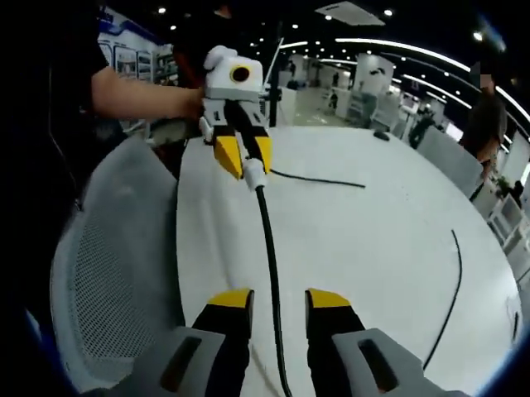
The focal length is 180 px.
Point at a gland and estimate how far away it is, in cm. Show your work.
Pixel: (252, 175)
Endpoints: (244, 177), (263, 170)
Apparent size = sqrt((263 - 244)**2 + (177 - 170)**2) = 20 px
True size ~ 1.9 cm
Distance from the camera = focal length * true size / apparent size = 180 * 1.9 / 20 = 17.1 cm
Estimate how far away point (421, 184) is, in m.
0.489
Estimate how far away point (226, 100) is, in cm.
20.2
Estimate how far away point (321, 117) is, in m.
3.556
